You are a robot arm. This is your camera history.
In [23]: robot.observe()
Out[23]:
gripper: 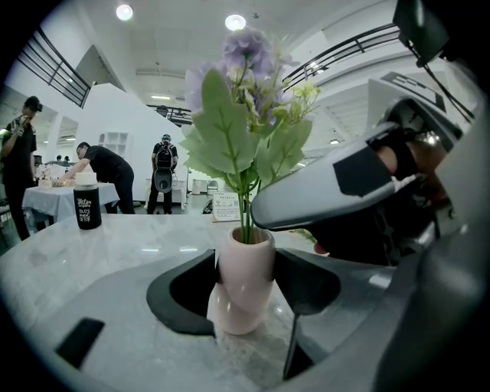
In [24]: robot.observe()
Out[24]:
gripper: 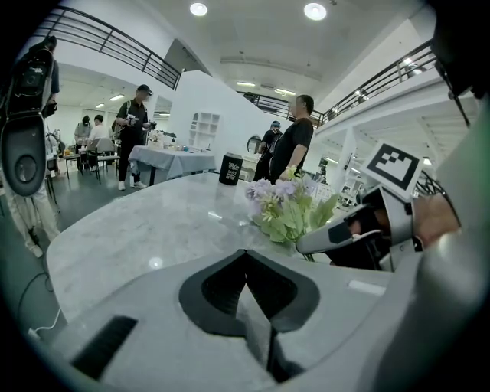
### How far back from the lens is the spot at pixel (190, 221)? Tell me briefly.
0.194m.

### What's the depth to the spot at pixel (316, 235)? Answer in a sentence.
The spot at pixel (316, 235) sits about 0.130m away.

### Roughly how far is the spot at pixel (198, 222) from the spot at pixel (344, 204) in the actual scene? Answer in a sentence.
The distance is about 3.217m.

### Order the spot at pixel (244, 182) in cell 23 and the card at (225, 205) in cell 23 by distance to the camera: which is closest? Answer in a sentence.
Pretty sure it's the spot at pixel (244, 182) in cell 23.

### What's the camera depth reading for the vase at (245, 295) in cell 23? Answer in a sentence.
It's 0.072m away.

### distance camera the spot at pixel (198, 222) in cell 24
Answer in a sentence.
I'd estimate 0.198m.

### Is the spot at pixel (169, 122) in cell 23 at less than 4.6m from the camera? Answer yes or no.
yes

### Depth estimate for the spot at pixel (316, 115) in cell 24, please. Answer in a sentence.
I'd estimate 4.166m.

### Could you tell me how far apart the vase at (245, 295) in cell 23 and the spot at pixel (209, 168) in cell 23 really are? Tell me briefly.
Around 0.103m.

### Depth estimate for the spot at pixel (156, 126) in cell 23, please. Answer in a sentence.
It's roughly 2.458m from the lens.

